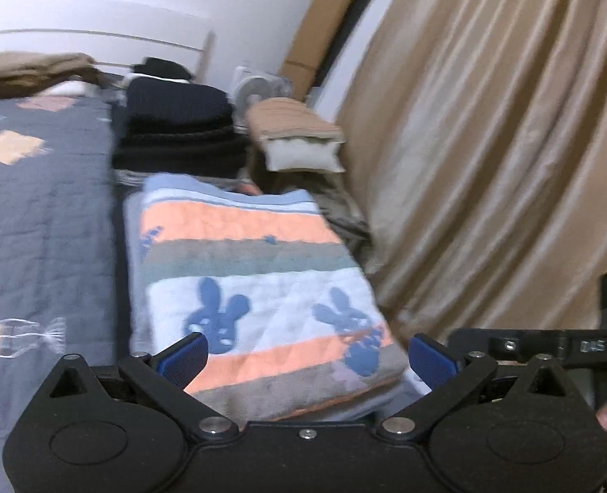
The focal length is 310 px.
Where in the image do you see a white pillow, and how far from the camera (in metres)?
(303,156), 1.252 metres

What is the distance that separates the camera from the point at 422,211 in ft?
3.421

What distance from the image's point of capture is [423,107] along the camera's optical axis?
984 millimetres

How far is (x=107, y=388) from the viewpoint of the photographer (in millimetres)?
74

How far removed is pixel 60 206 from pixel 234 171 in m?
0.336

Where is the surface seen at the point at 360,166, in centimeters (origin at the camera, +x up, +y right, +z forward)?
(34.0, 24.0, 128.5)

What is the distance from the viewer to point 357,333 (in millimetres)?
243

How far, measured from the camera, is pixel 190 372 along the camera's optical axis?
0.356 feet

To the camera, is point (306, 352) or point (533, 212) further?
point (533, 212)

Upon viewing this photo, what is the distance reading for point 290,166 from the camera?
1234 mm

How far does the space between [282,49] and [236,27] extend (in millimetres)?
327

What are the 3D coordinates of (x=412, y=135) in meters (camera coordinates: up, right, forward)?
(0.405, 0.391, 1.038)

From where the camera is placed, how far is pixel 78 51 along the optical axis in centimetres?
101.7

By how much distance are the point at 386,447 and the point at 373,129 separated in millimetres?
1302

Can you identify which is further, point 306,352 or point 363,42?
point 363,42

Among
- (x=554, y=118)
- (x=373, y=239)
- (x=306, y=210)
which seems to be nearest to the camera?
(x=306, y=210)

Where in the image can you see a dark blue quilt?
(36,218)

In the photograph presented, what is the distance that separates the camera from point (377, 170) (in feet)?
3.954

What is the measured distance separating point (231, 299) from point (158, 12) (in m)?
1.677
